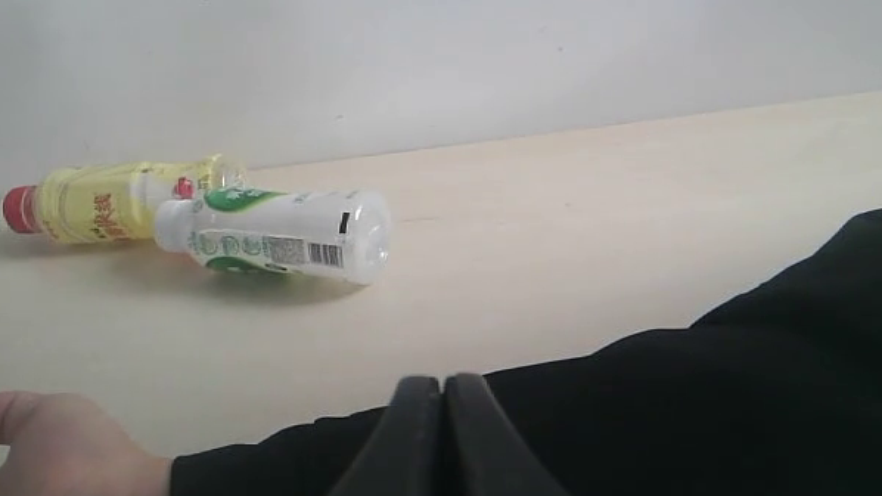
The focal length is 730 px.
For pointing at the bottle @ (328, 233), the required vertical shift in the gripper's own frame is down.
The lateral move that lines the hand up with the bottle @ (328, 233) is 6 cm left.
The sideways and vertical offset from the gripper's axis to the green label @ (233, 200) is 13 cm left and 8 cm down.
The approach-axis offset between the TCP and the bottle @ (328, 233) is 31 cm.
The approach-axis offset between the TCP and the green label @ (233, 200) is 36 cm.
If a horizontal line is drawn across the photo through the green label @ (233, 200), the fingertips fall below it.
